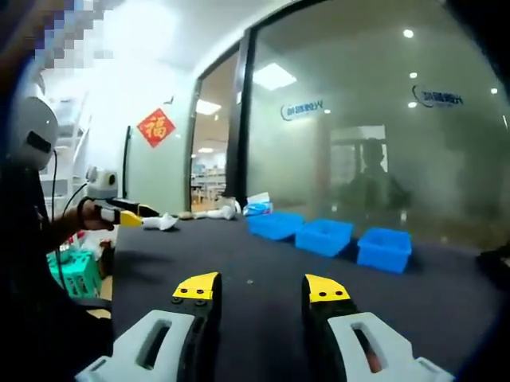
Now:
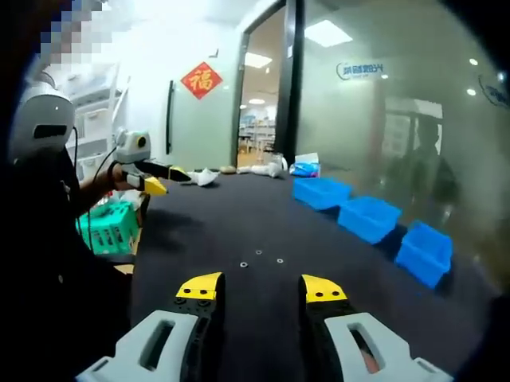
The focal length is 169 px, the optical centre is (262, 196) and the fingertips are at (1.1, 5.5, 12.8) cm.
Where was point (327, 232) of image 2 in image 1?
[287, 256]
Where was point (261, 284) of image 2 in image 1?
[235, 302]
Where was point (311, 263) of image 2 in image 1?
[278, 280]
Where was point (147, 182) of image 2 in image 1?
[123, 214]
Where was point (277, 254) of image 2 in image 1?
[245, 278]
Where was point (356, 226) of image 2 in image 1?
[314, 245]
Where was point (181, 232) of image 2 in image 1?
[153, 268]
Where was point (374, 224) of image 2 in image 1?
[330, 239]
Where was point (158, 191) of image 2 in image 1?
[134, 223]
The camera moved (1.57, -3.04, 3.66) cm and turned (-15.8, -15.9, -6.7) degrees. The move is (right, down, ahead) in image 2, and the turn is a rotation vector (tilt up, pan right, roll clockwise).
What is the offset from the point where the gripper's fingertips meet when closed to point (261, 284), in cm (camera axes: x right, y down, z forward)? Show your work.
Match in image 1: (235, 302)
Lens distortion: too large to triangulate
Estimated depth ≈ 20.1 cm
Right of the camera ≈ -0.1 cm
Down from the camera ≈ 11.6 cm
Offset = (right, down, depth) - fingertips = (-0.1, 11.6, 20.1) - (1.1, 5.5, 12.8) = (-1.2, 6.1, 7.3) cm
Is that point where the fingertips would close? no
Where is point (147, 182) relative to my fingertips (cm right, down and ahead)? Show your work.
Match in image 1: (123, 214)
Lens distortion: too large to triangulate
Estimated depth ≈ 24.2 cm
Right of the camera ≈ -20.0 cm
Down from the camera ≈ -2.4 cm
Offset = (right, down, depth) - fingertips = (-20.0, -2.4, 24.2) - (1.1, 5.5, 12.8) = (-21.1, -7.9, 11.4) cm
Is that point where the fingertips would close? no
